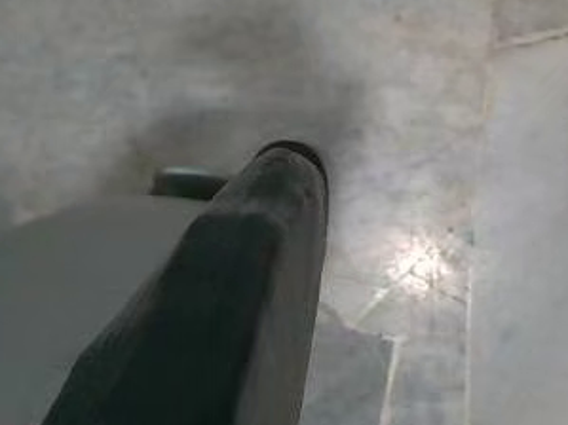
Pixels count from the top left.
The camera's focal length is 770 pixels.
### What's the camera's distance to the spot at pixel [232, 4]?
Its depth is about 64.2 centimetres.

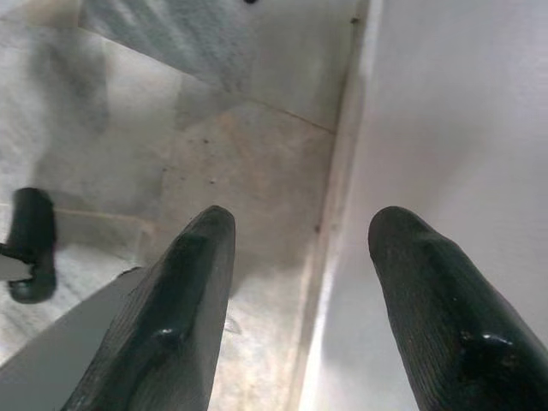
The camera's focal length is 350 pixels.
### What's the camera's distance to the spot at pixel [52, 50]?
Its depth is about 59.0 centimetres.

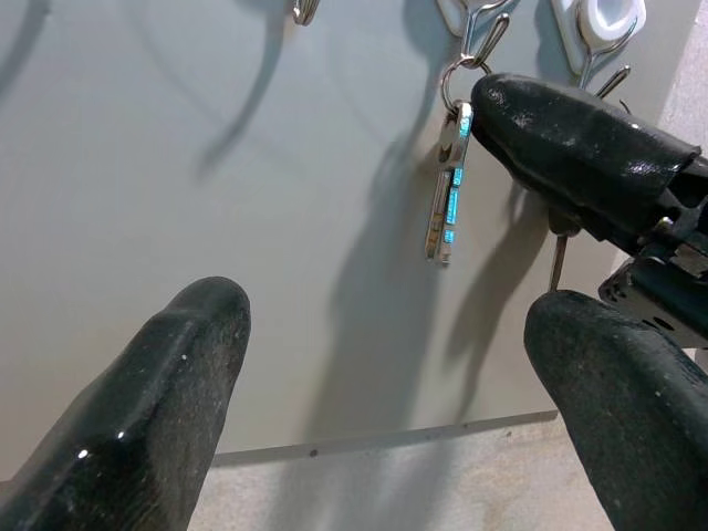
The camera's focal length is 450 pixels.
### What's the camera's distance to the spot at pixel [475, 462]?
Its depth is about 26.3 centimetres.

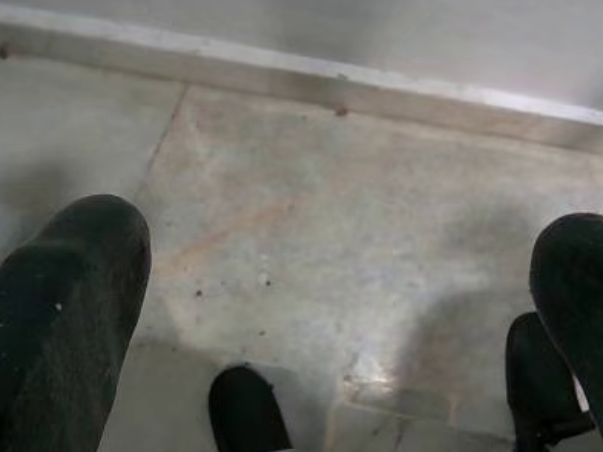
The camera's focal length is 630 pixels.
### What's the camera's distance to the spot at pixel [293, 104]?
Its depth is about 70.8 centimetres.

